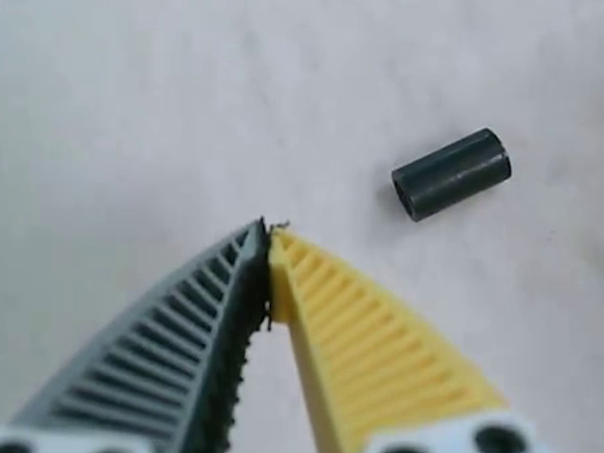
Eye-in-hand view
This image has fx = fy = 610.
[request] Is the breadth of the loose sleeve smaller than 0.041 m? (Y/N)
[reply] Y
[request] what depth is the loose sleeve at
A rough figure will do.
[reply] Roughly 0.19 m
[request] What would a ruler say the loose sleeve is, lengthwise? A rough figure will do.
[reply] Roughly 0.04 m
